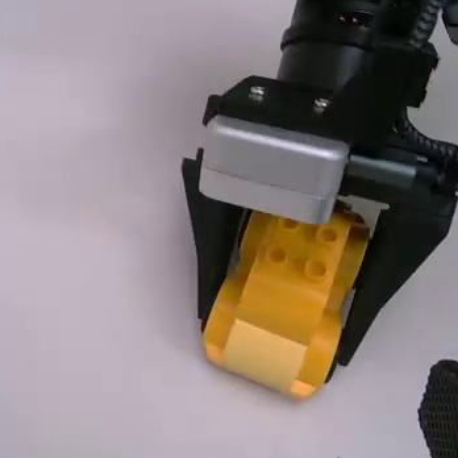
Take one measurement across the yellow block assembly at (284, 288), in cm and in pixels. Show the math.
Real span ≈ 4.9 cm
Opposite edges: (232, 268), (341, 311)
Span in pixels = √((341 - 232)² + (311 - 268)²) = 117 px
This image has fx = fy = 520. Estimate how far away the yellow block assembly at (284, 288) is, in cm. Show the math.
Depth = focal length · real span / span in pixels = 520 · 4.9 / 117 = 21.8 cm
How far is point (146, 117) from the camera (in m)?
0.317
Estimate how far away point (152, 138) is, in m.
0.309
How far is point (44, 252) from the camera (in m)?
0.278
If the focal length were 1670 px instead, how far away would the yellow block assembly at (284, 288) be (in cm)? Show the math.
Depth = focal length · real span / span in pixels = 1670 · 4.9 / 117 = 69.9 cm
